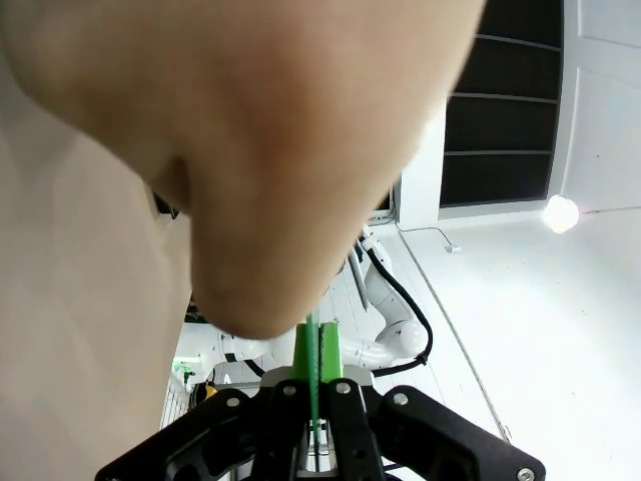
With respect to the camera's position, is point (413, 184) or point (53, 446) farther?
point (413, 184)

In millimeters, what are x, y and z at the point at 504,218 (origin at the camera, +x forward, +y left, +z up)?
(5190, -2890, 423)

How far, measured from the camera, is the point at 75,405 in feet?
0.963

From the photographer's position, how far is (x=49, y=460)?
22.2 cm

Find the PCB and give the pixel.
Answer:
(311, 336)

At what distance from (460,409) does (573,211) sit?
1947mm

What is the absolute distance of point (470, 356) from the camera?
10.523 ft

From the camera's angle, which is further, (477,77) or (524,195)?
(524,195)

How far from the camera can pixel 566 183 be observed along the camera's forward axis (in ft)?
15.454

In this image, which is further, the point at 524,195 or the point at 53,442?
the point at 524,195

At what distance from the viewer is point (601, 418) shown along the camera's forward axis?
2.328m

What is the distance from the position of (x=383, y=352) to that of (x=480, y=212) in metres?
5.033

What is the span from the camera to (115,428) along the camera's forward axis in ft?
1.181

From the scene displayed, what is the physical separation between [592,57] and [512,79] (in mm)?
1295

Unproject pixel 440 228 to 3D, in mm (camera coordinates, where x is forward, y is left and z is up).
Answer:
(5114, -1757, 248)

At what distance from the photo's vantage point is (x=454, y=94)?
4.343 m

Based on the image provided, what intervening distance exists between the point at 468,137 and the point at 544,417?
3.769 metres

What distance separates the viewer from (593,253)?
4185 millimetres
